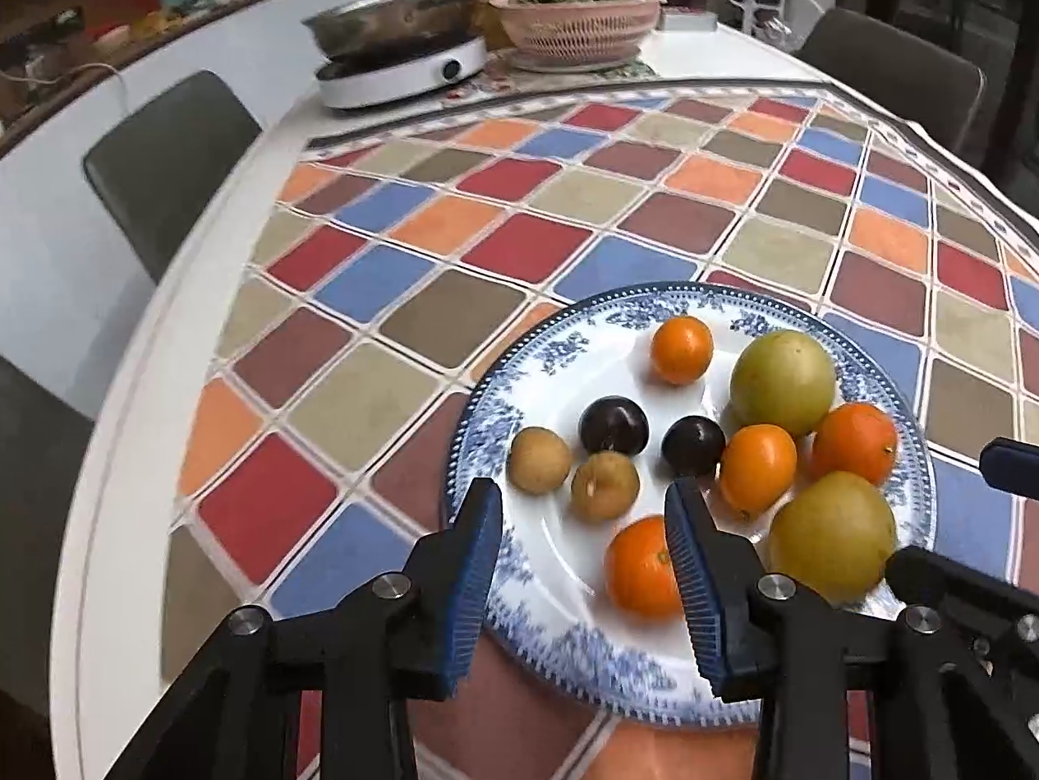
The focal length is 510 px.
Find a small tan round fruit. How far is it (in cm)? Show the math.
Location: (540, 457)
Edges: (528, 492), (549, 430)
Apparent size = √((549 − 528)² + (492 − 430)²) = 65 px
Real size ≈ 2.7 cm
Depth = focal length × real size ÷ apparent size = 510 × 2.7 ÷ 65 = 21.2 cm
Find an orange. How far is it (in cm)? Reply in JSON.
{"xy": [641, 579], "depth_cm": 15.4}
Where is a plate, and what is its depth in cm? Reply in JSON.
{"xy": [549, 612], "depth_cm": 16.8}
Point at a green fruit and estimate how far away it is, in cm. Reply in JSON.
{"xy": [783, 382], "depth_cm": 19.6}
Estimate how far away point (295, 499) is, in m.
0.210
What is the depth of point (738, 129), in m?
0.458
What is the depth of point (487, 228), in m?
0.349
